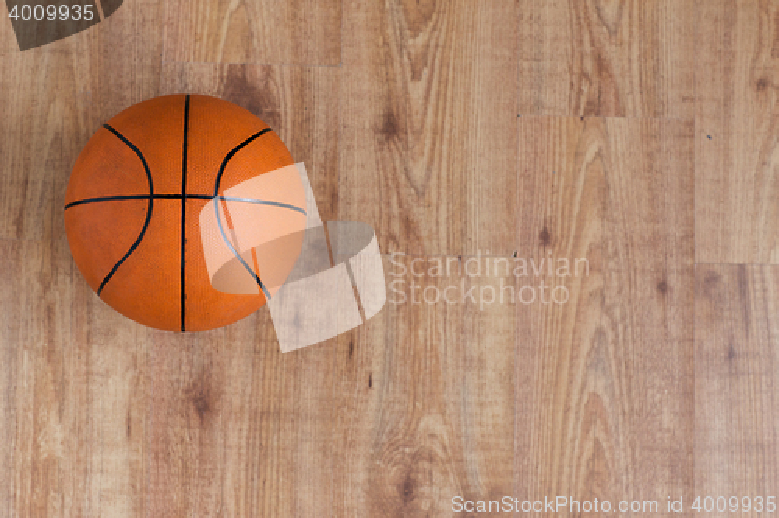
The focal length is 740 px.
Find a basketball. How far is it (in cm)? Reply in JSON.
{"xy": [169, 210], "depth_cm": 72.0}
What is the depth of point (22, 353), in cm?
87.7
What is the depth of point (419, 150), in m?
0.901
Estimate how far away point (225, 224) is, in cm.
73.0
